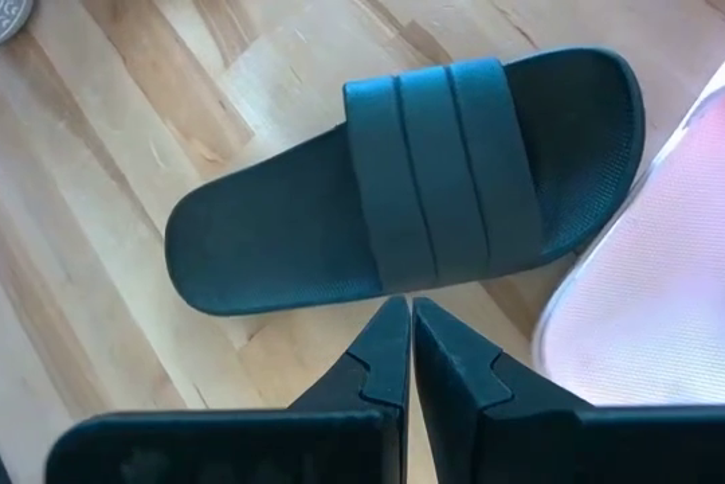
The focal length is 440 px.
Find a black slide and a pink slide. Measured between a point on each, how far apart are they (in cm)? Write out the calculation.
Black slide: pixel (467, 176), depth ≈ 16.7 cm
Pink slide: pixel (673, 327), depth ≈ 16.6 cm
Difference in the image plane ≈ 9.8 cm
Depth difference = 16.7 − 16.6 = 0.1 cm
Distance = √(difference in the image plane² + depth difference²) = √(9.8² + 0.1²) = 9.8 cm
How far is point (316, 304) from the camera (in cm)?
21.3
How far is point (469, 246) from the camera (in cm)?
17.2
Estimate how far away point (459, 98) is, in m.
0.169
